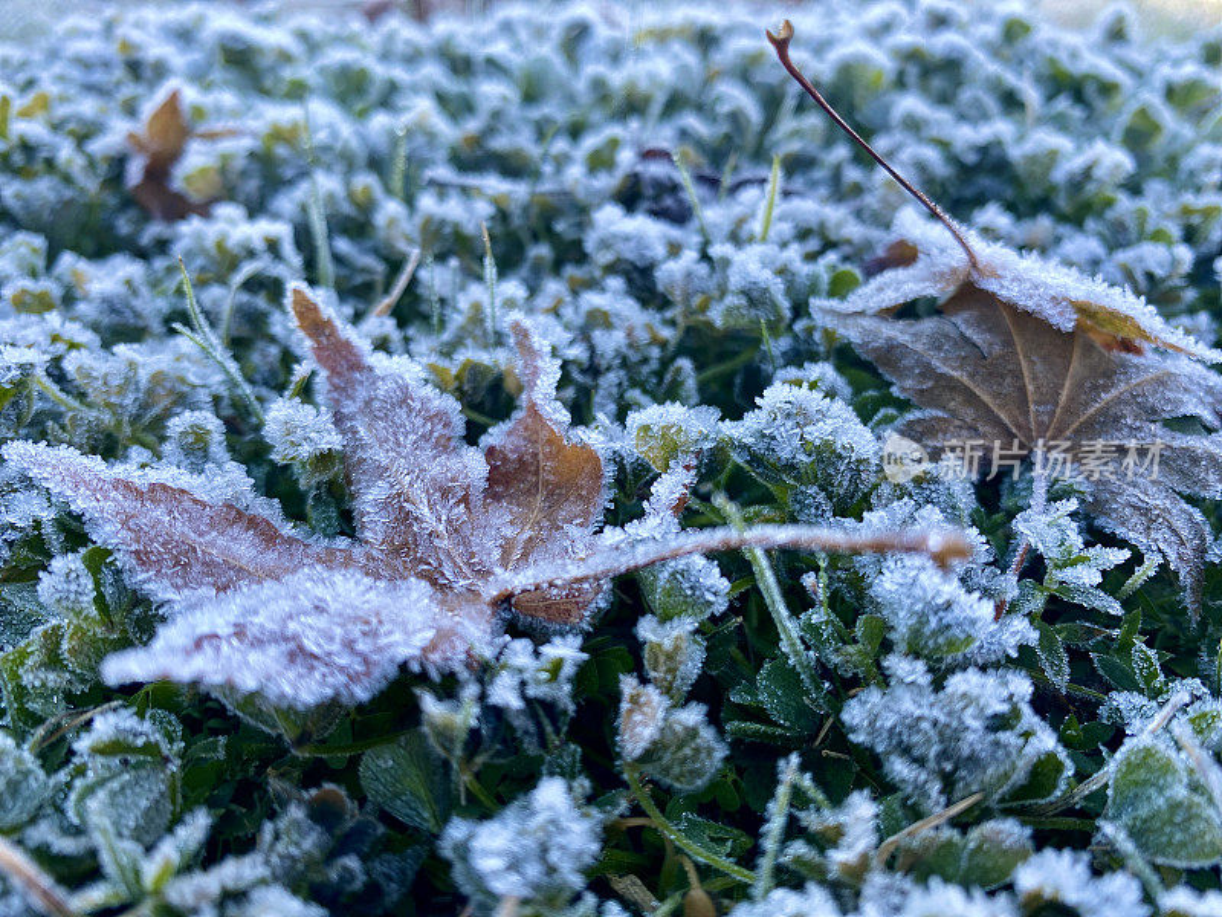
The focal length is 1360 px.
Can you tell how far the thin brown twig at (718,544) is from the camera in m?
0.144 metres.
Can you tell how far the dried leaf fragment at (162,161) is from the camera in m?
0.253 metres.
Can you tell how far the curled stem at (859,139) is from the camera in m?
0.173 metres.
Can you tell how far point (633,450) is from the camera in m?
0.171 metres.
Can you tell how far point (1164,456) is from the camera in m?
0.178 metres.
Can you tell how far point (934,72) is from the camera in m?
0.288 metres.
